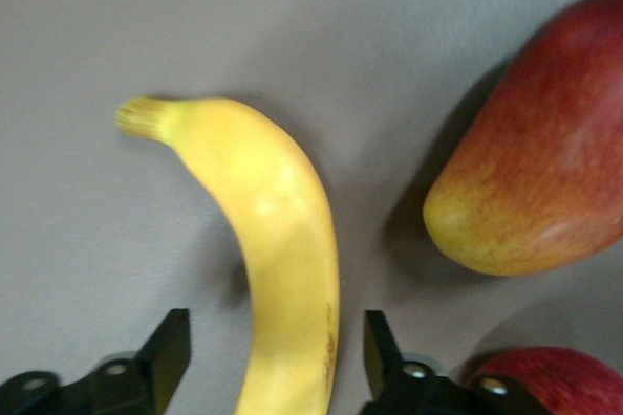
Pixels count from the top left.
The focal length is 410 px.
depth of the banana seen at [276, 265]

0.147 metres

In the gripper's frame, what is the left/right and up/down move toward the banana seen at [276, 265]?

right 0.001 metres; up 0.035 metres

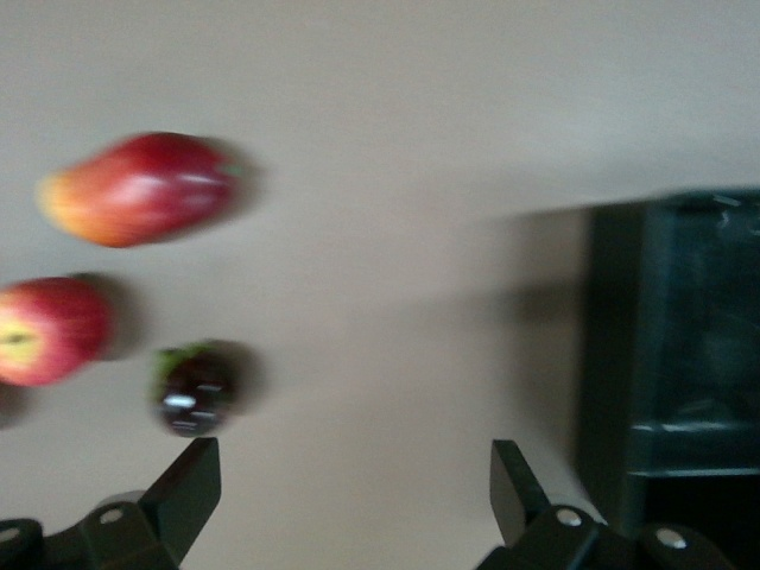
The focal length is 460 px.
depth of the dark fruit

0.308 metres

In the gripper's frame, what is the left/right and up/down move toward the apple?

left 0.202 metres; up 0.023 metres

